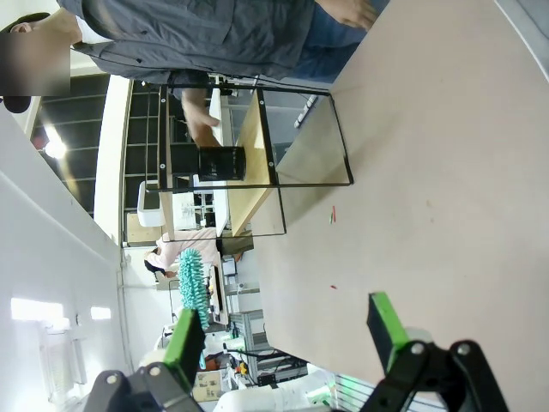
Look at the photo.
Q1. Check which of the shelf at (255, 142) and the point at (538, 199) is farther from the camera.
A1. The shelf at (255, 142), by depth.

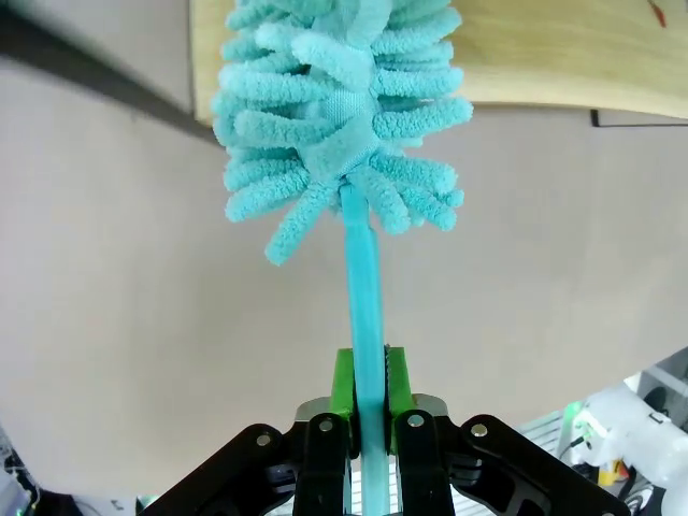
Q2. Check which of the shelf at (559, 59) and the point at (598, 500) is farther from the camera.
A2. The shelf at (559, 59), by depth.

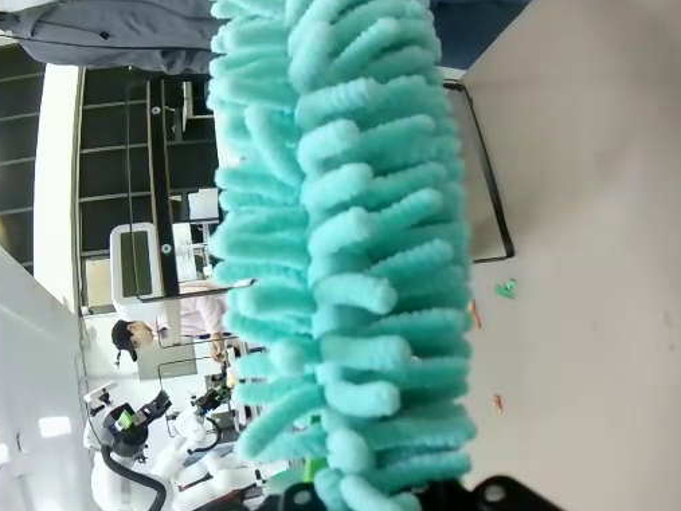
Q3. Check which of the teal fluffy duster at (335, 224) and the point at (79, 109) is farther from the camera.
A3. The point at (79, 109), by depth.

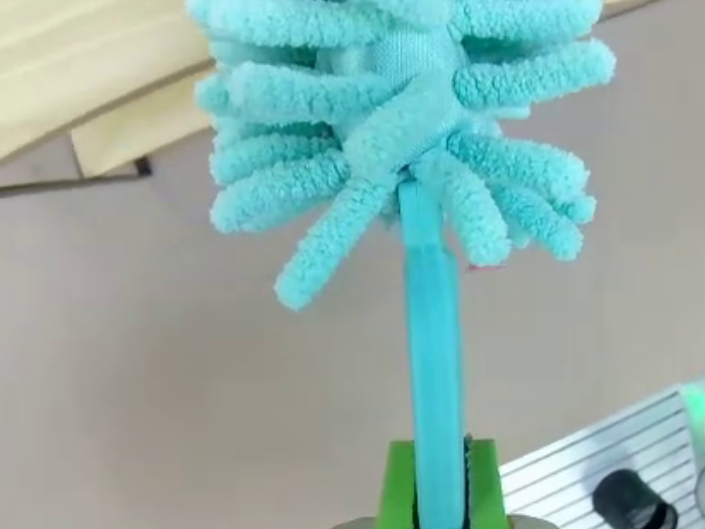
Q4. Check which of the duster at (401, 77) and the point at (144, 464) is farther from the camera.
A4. The point at (144, 464), by depth.

